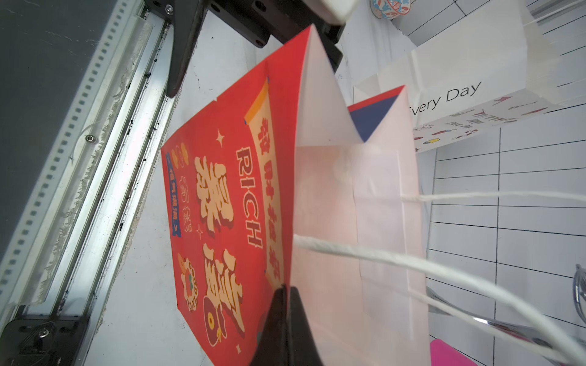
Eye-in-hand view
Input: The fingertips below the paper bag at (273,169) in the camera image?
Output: Yes.
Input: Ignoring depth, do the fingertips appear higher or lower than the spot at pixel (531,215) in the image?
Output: In the image, the fingertips appear lower than the spot at pixel (531,215).
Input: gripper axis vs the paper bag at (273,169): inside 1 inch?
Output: no
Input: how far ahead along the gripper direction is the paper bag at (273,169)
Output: Only counting the approach direction, the paper bag at (273,169) is forward of the fingertip plane by 1.8 centimeters.
